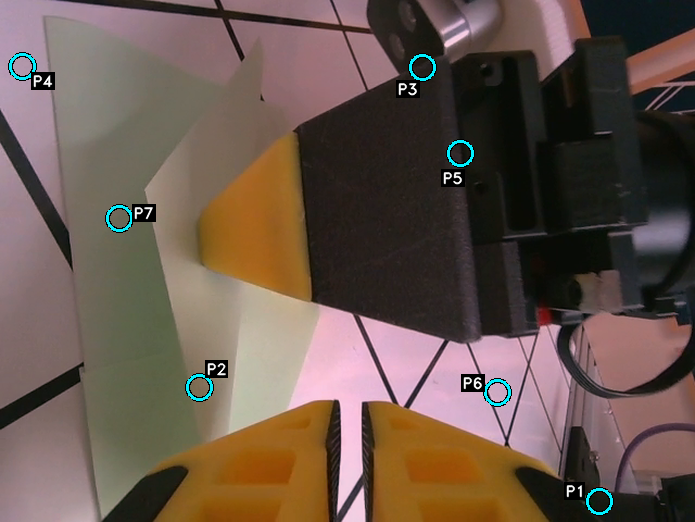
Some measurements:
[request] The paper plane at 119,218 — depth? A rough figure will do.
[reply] 125 millimetres
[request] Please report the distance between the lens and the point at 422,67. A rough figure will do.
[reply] 88 millimetres
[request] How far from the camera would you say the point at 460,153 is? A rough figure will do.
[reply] 90 millimetres
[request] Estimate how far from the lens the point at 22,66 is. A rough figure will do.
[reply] 114 millimetres
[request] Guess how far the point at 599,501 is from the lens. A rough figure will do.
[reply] 374 millimetres
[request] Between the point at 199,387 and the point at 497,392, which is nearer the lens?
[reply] The point at 199,387
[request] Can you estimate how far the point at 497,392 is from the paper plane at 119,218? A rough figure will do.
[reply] 286 millimetres
